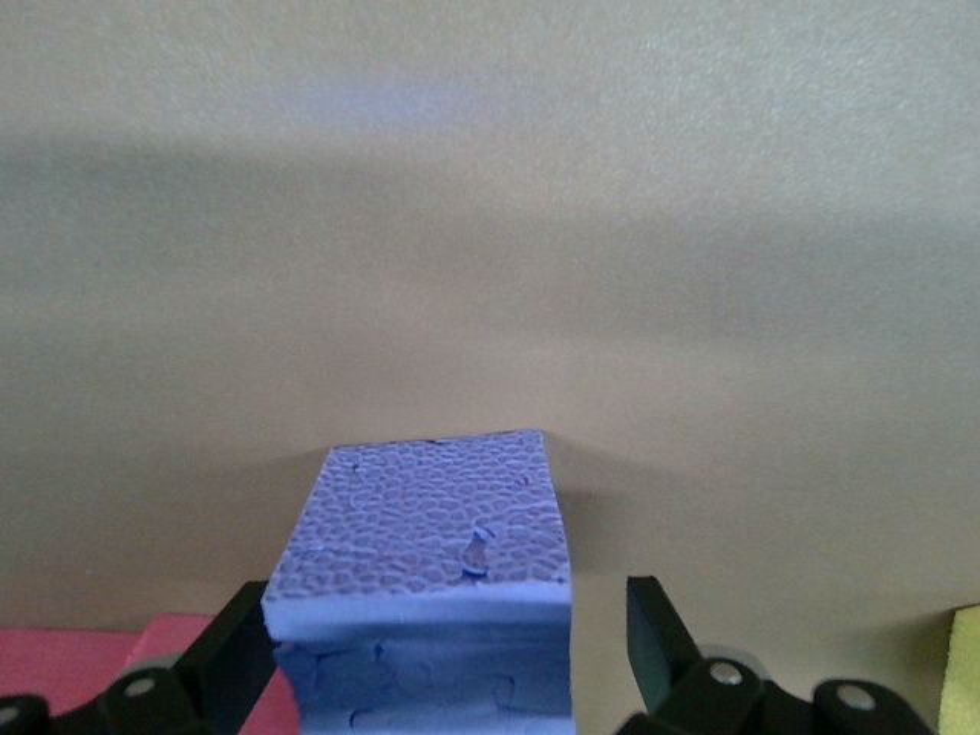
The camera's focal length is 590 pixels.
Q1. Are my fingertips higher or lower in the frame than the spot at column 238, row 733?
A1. Higher.

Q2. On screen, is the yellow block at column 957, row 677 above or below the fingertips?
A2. Below.

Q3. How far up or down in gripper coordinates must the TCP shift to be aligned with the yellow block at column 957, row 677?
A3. Down 1.9 in.

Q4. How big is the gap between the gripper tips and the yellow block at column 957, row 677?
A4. 6.9 in.

